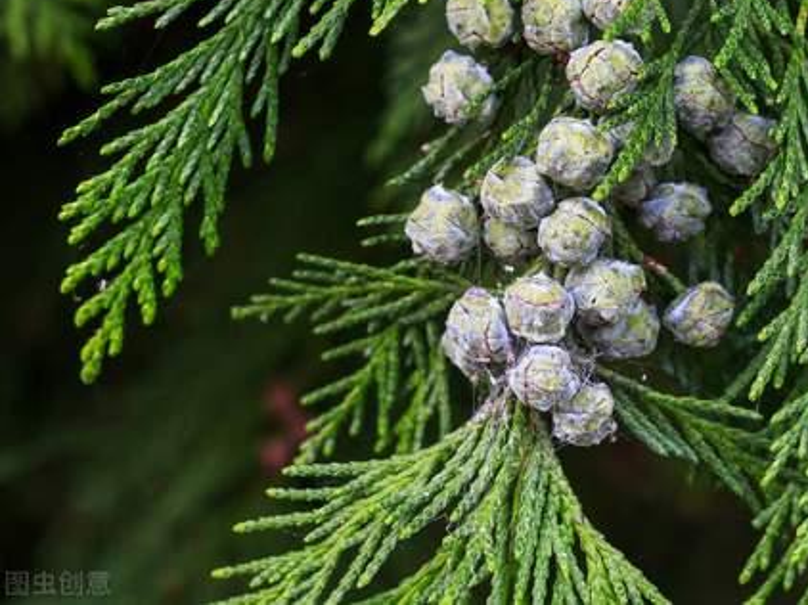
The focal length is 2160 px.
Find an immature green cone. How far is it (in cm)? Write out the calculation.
Pixel: (477, 334)
Edge pixels: (475, 288), (477, 374)
Apparent span = √((477 − 475)² + (374 − 288)²) = 86 px
True span ≈ 1.0 cm
Depth = focal length × true span / apparent span = 2160 × 1.0 / 86 = 25.1 cm
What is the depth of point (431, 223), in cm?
25.6
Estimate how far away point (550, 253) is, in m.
0.25
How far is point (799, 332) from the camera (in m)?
0.26
